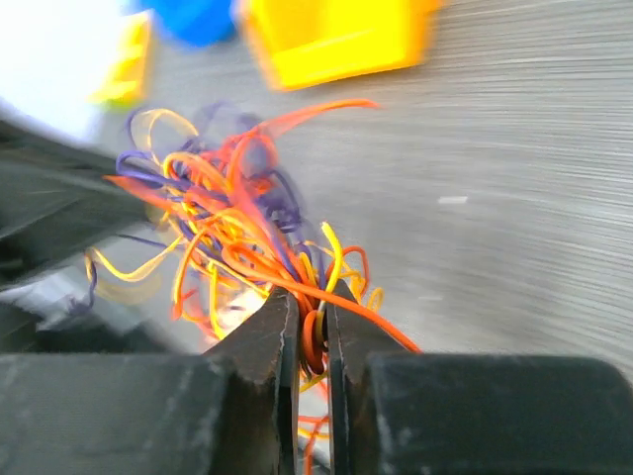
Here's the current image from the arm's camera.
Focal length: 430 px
- What distance is pixel <380, 280> from the camera at (centimetres)? Digits only.
= 28.4
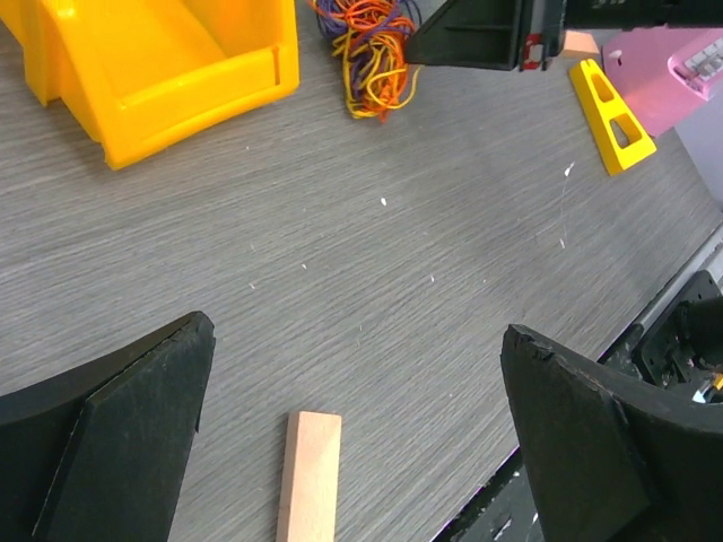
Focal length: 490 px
- What distance is pixel <438, 422> from the camera at (centimetres)? Digits only.
= 30.2
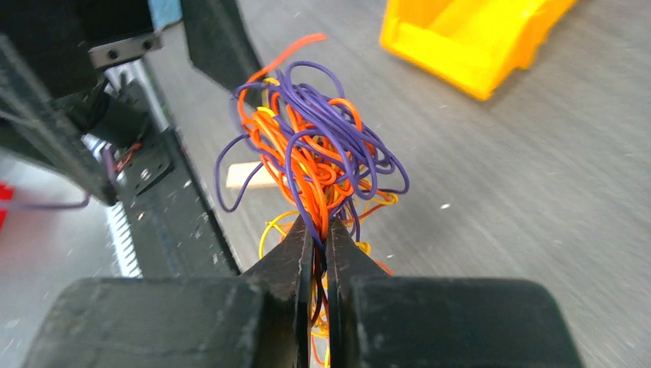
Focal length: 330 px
- What distance is pixel <313, 52> from the camera at (centimetres)? Digits only.
= 39.5
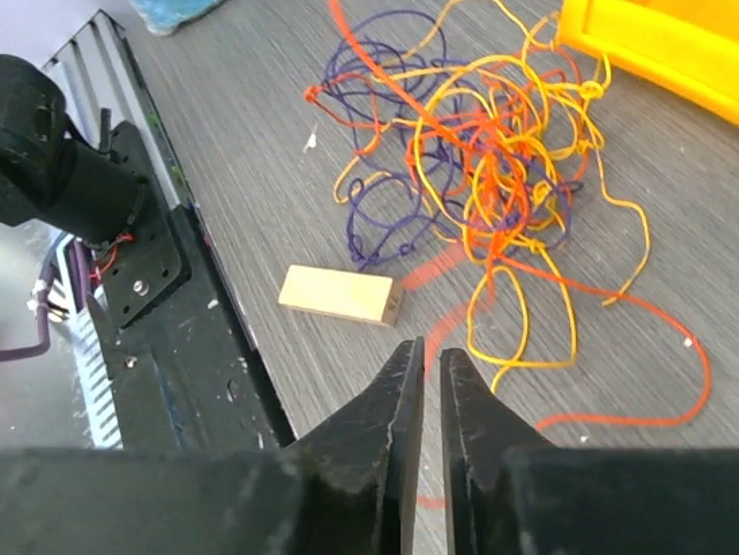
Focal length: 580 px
- What distance is pixel <163, 552> from the camera at (centimetres)? Digits only.
= 3.2
